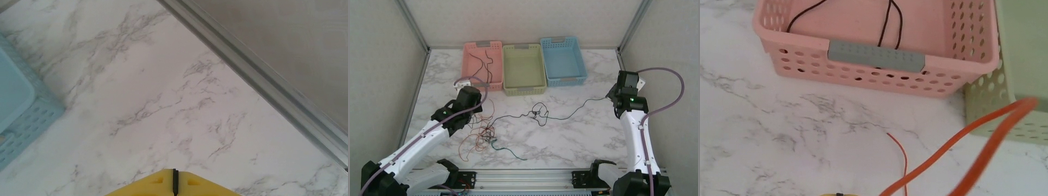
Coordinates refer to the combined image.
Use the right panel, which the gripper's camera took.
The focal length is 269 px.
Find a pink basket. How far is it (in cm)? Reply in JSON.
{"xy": [791, 41], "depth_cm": 21.5}
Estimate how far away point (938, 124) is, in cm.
29.1
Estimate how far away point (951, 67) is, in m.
0.219
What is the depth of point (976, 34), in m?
0.261
